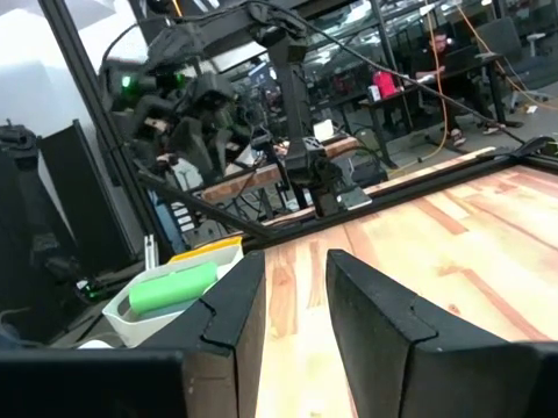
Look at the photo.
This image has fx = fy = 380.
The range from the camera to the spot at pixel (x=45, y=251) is 800 mm.
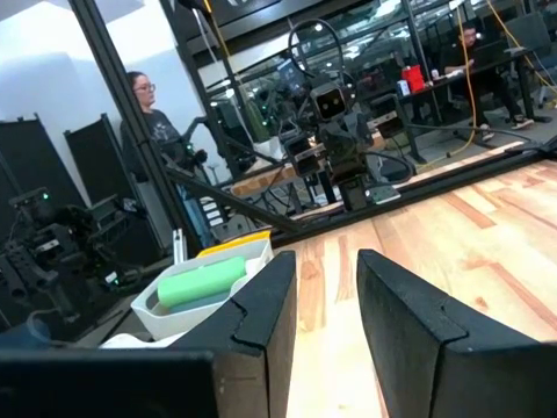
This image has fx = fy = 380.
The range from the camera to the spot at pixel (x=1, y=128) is 2970 mm.
